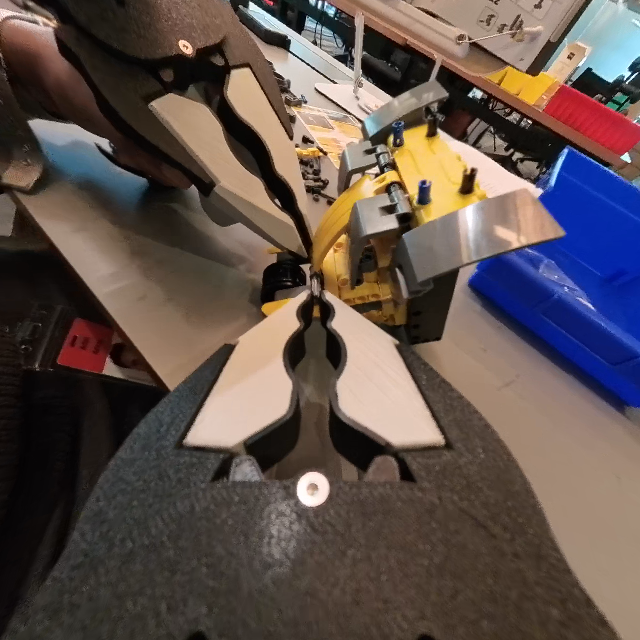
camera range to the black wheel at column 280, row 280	16.6 centimeters
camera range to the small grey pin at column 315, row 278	15.2 centimeters
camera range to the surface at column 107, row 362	23.5 centimeters
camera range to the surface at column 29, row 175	18.0 centimeters
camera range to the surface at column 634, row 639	13.9 centimeters
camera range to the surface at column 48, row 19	31.6 centimeters
